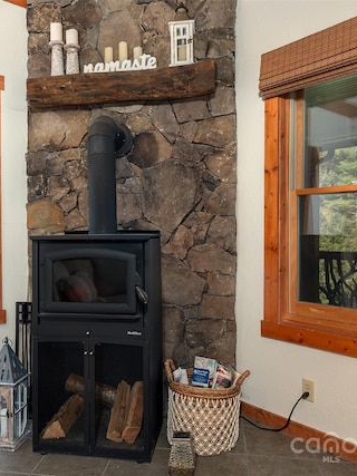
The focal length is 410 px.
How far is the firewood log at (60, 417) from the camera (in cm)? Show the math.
Edges: (79, 394), (48, 439)
Physical size ≈ 29.6 cm
Size in the image = √((79 − 48)² + (439 − 394)²) = 55 px
Depth = focal length × physical size ÷ size in the image = 410 × 29.6 ÷ 55 = 220.7 cm
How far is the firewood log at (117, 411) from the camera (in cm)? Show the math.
Edges: (124, 380), (113, 442)
Physical size ≈ 33.5 cm
Size in the image = √((124 − 113)² + (442 − 380)²) = 63 px
Depth = focal length × physical size ÷ size in the image = 410 × 33.5 ÷ 63 = 218.0 cm
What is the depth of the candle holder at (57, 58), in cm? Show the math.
Edges: (56, 41), (57, 76)
Physical size ≈ 23.8 cm
Size in the image = √((57 − 56)² + (76 − 41)²) = 35 px
Depth = focal length × physical size ÷ size in the image = 410 × 23.8 ÷ 35 = 278.8 cm
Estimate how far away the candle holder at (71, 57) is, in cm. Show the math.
Edges: (71, 45), (72, 74)
Physical size ≈ 19.8 cm
Size in the image = √((72 − 71)² + (74 − 45)²) = 29 px
Depth = focal length × physical size ÷ size in the image = 410 × 19.8 ÷ 29 = 279.9 cm
